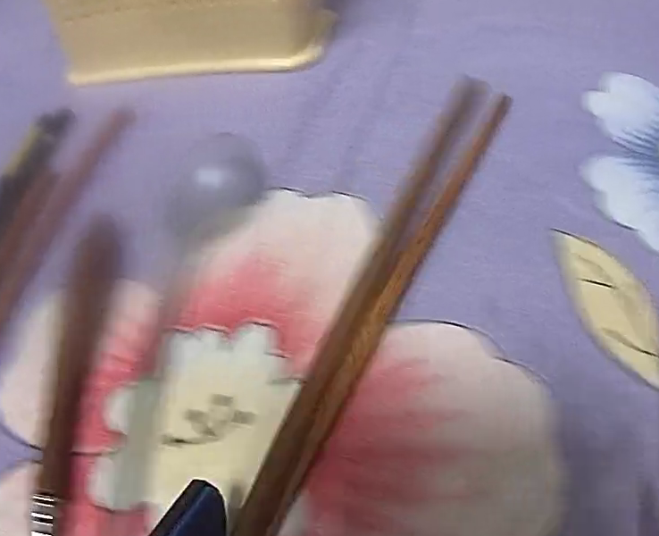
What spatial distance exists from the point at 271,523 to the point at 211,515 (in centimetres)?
2.1

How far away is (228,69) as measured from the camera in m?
0.239

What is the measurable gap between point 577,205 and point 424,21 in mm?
140

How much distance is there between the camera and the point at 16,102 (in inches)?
10.04

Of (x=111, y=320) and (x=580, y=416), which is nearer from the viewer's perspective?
(x=580, y=416)

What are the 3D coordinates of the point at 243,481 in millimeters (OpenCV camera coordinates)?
(-23, 51, 127)

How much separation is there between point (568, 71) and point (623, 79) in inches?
1.10

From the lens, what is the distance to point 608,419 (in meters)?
0.126

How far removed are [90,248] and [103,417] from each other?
65mm

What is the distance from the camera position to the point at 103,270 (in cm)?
17.4

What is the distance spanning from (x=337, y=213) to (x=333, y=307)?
3.7cm

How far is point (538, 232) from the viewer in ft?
0.550

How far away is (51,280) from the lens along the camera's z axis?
0.174 meters

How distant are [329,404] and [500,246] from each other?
73 mm

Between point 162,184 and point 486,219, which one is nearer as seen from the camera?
point 486,219

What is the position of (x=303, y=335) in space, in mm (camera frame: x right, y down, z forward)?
(-7, 18, 151)

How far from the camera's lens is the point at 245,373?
0.477 feet

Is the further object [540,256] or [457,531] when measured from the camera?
[540,256]

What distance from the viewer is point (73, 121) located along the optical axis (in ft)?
0.762

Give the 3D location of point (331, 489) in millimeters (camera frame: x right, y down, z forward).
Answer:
(-1, 52, 123)

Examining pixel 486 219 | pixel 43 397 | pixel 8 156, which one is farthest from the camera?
pixel 8 156

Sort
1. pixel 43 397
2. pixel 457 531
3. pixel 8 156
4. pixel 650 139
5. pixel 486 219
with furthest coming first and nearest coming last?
pixel 8 156 > pixel 650 139 > pixel 486 219 > pixel 43 397 > pixel 457 531

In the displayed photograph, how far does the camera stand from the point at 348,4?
0.278m
